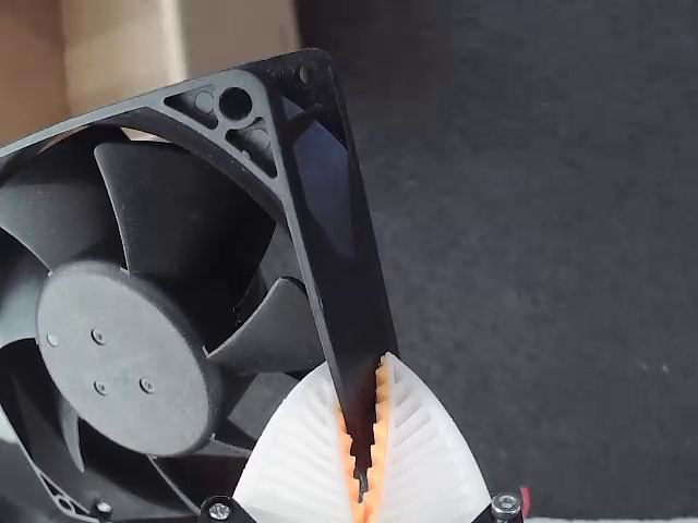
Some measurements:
| the spot at pixel 469,437 or the spot at pixel 629,247 in front | the spot at pixel 629,247 |
| deeper object, the spot at pixel 665,113 vs the spot at pixel 568,381 | the spot at pixel 568,381 |
| greater camera distance (the spot at pixel 262,471, the spot at pixel 468,171) | the spot at pixel 468,171 |
| the spot at pixel 642,384 distance from viewpoint | 23.4 cm |
| distance the spot at pixel 262,471 to the spot at pixel 468,171 | 16.9 cm |
